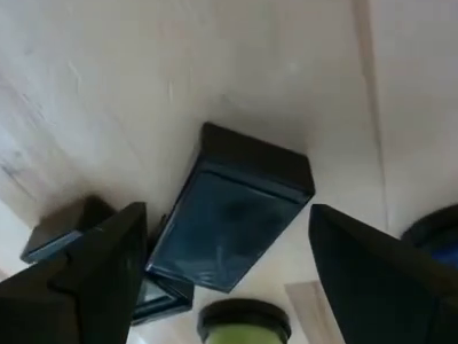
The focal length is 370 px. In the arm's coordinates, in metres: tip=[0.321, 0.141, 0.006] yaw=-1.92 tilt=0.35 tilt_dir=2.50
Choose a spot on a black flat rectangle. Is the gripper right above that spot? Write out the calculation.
Black flat rectangle: at (227, 223)
Going straight down, the gripper lands at: (230, 220)
Offset right in the picture ≈ -0.001 m
Offset up in the picture ≈ 0.003 m
Picture right, in the arm's axes = (cos(yaw), sin(yaw)) = (cos(-1.92), sin(-1.92)) = (-0.342, -0.940)
Picture up, in the arm's axes = (-sin(yaw), cos(yaw)) = (0.940, -0.342)
Move = offset right × picture right + offset up × picture up = -0.001 × (-0.342, -0.940) + 0.003 × (0.940, -0.342) = (0.003, 0.000) m
Goal = tip + move = (0.321, 0.141) + (0.003, 0.000) = (0.324, 0.141) m
Distance to move = √(0.003² + 0.000²) = 0.003 m
Lined up (within 0.02 m)? 0.003 < 0.02, so yes
